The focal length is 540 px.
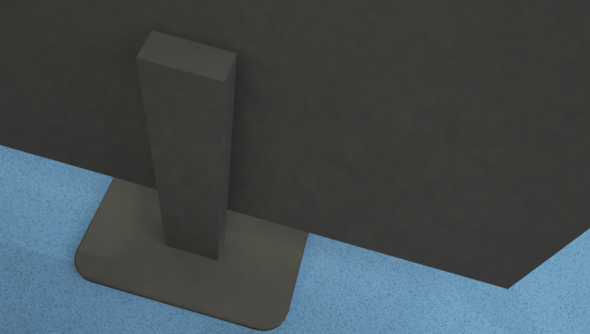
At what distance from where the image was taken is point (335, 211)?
1.513ft

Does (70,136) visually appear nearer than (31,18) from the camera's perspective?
No

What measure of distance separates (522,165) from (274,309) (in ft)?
0.907

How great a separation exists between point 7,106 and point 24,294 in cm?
18.4

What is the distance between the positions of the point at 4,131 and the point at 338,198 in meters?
0.310

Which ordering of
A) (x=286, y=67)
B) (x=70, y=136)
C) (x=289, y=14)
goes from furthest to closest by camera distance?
(x=70, y=136) > (x=286, y=67) > (x=289, y=14)

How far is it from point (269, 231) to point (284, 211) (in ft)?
0.302

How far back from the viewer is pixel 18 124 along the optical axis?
470 mm

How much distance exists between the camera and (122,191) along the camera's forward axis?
57.0 centimetres

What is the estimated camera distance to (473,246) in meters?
0.454

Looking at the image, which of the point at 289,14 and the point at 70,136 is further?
the point at 70,136

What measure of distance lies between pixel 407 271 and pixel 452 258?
0.104 meters

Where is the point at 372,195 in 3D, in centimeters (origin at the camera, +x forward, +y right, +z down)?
(42.8, 6.2, 2.3)

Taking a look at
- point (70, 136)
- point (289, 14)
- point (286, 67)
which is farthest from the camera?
point (70, 136)

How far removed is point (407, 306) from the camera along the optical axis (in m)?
0.555

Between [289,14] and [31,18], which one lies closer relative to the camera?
[289,14]

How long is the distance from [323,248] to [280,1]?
1.104ft

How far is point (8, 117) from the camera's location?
0.464m

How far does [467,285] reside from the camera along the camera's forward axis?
0.577m

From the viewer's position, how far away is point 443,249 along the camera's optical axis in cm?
47.0

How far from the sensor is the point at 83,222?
1.823ft

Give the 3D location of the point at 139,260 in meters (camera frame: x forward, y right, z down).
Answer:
(0.531, -0.155, 0.094)

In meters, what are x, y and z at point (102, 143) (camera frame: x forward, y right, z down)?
(0.462, -0.167, -0.020)
